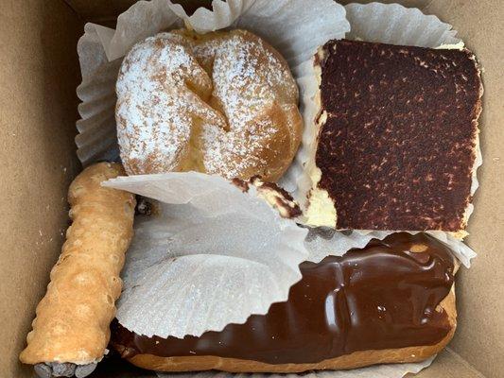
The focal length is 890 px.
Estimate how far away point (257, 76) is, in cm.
36.7
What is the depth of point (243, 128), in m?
0.366
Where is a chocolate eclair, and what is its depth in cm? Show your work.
Location: (327, 317)
Edges: (134, 363), (452, 286)
Apparent size = √((452 − 134)² + (363 − 286)²) = 327 px
Physical size ≈ 13.3 cm
Distance from the camera = focal length × physical size ÷ apparent size = 890 × 13.3 ÷ 327 = 36.2 cm
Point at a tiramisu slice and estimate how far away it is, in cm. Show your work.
Location: (394, 137)
Edges: (387, 228), (402, 46)
Apparent size = √((402 − 387)² + (228 − 46)²) = 183 px
Physical size ≈ 7.6 cm
Distance from the camera = focal length × physical size ÷ apparent size = 890 × 7.6 ÷ 183 = 37.0 cm
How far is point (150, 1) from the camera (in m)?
0.365
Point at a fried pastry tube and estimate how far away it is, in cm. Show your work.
Location: (84, 278)
Edges: (58, 372), (114, 164)
Apparent size = √((114 − 58)² + (372 − 164)²) = 215 px
Physical size ≈ 8.4 cm
Distance from the camera = focal length × physical size ÷ apparent size = 890 × 8.4 ÷ 215 = 34.8 cm
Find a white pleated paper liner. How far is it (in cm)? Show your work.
Location: (373, 31)
Edges: (341, 252), (389, 5)
Apparent size = √((389 − 341)² + (252 − 5)²) = 252 px
Physical size ≈ 11.0 cm
Distance from the camera = focal length × physical size ÷ apparent size = 890 × 11.0 ÷ 252 = 38.8 cm
